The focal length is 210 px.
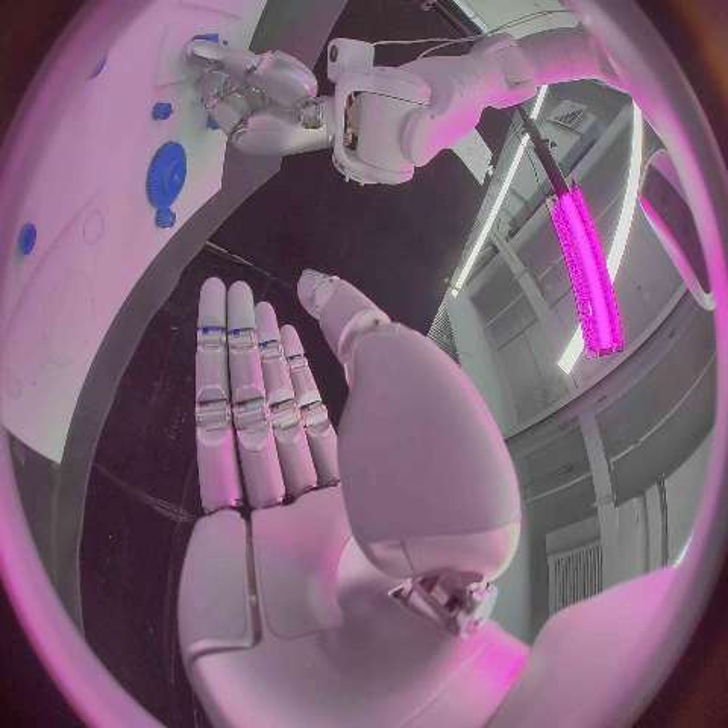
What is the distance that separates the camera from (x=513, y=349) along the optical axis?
88.11 inches

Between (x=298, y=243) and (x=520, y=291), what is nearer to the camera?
(x=298, y=243)

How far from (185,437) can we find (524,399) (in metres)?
2.972

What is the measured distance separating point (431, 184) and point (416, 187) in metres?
0.091

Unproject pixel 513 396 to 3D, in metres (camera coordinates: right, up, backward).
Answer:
(1.933, -0.329, -2.098)

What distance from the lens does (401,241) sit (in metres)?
0.960

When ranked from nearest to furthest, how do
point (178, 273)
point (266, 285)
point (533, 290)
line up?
point (178, 273)
point (266, 285)
point (533, 290)

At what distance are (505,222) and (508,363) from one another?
174.4 centimetres

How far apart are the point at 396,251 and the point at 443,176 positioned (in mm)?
434

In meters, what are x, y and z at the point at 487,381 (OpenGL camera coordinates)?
(1.373, -0.152, -1.905)

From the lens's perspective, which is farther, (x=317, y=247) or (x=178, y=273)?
(x=317, y=247)

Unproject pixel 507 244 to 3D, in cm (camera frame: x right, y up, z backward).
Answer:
(191.1, 121.0, -203.5)

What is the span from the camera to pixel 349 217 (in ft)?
2.858

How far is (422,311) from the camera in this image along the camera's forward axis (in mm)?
1133

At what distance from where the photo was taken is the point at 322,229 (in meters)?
0.868

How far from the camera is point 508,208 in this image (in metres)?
2.307

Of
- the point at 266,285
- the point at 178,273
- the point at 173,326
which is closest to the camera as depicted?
the point at 178,273

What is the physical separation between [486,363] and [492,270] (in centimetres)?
119.7

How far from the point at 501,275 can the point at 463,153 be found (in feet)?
6.847

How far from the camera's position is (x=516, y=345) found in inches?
87.22

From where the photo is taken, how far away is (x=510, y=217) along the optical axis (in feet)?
7.568

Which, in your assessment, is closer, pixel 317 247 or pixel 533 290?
pixel 317 247

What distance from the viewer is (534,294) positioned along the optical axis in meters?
1.655
